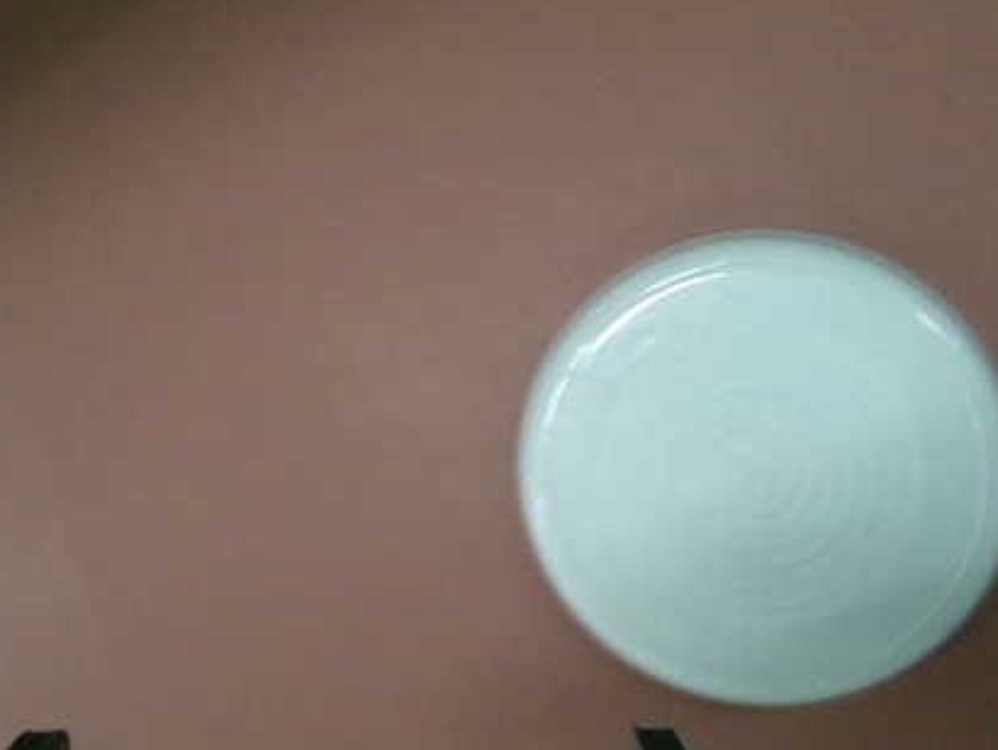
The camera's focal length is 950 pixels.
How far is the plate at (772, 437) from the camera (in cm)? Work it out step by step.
Real size: about 17.0 cm
Opposite edges: (769, 232), (769, 702)
Size in pixels = 702 - 232 = 470 px
Distance = focal length * real size / size in pixels = 950 * 17.0 / 470 = 34.4 cm
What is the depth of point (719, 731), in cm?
36.1
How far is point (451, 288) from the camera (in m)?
0.393
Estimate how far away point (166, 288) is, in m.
0.437
